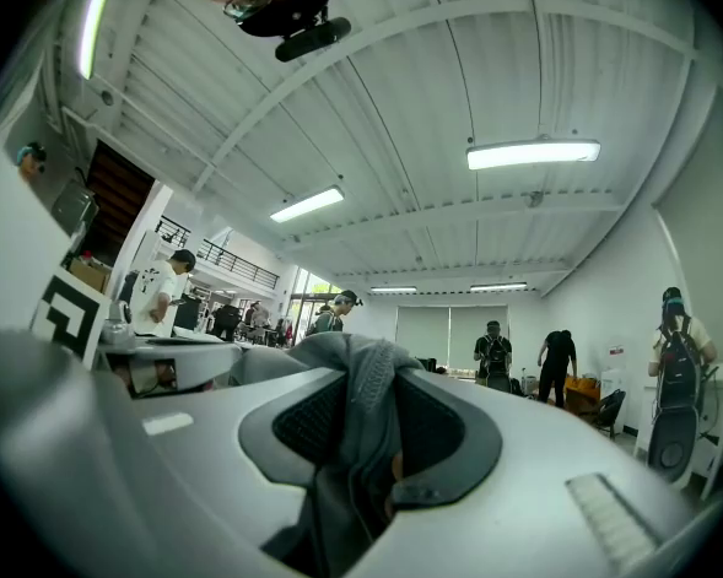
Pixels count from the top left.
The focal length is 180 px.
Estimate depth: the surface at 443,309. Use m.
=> 4.85
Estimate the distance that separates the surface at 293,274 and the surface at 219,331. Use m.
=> 2.87
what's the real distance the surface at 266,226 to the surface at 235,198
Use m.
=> 0.80
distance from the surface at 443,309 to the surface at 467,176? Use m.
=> 3.97
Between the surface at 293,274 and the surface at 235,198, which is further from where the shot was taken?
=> surface at 293,274
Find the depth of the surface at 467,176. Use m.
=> 1.50
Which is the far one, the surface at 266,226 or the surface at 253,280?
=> surface at 253,280
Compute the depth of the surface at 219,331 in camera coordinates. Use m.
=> 2.89
